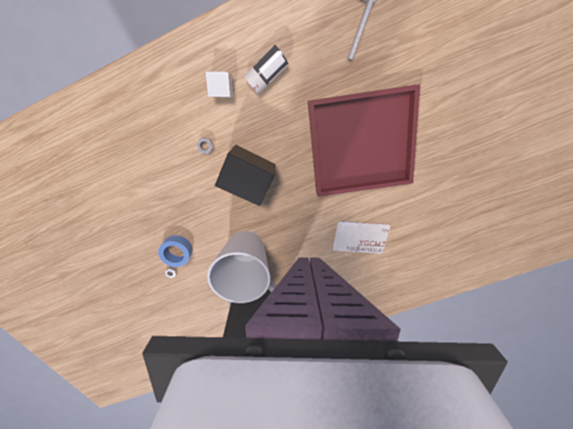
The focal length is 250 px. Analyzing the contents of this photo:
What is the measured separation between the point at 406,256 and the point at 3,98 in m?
1.524

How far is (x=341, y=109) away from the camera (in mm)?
335

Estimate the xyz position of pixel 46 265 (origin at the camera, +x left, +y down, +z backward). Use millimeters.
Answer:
(399, 85, -423)

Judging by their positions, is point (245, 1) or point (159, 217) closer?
point (245, 1)

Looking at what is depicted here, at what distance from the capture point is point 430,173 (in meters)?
0.378

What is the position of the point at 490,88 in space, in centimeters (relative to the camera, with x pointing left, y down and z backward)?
(-26.6, -16.4, -33.3)

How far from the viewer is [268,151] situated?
0.357 metres

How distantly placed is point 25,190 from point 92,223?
96 mm

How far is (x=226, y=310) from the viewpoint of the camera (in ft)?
1.556

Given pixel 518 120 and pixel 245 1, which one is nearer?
pixel 245 1

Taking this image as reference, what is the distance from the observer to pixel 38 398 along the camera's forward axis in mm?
1747

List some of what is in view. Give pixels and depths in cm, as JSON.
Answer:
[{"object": "hex key", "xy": [360, 29], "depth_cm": 29.6}, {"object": "cup", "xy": [240, 269], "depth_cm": 41.0}, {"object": "nut", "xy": [201, 148], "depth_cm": 34.6}, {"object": "battery", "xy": [266, 69], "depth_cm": 29.4}, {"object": "box", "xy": [245, 175], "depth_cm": 30.6}, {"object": "tray", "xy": [364, 139], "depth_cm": 35.2}]

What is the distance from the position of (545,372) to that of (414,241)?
2.374m

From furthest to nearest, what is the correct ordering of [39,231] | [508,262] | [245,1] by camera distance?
[508,262]
[39,231]
[245,1]

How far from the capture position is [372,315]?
0.232ft

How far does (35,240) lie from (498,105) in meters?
0.709

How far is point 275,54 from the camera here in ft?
0.945

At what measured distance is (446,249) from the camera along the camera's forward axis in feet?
1.422
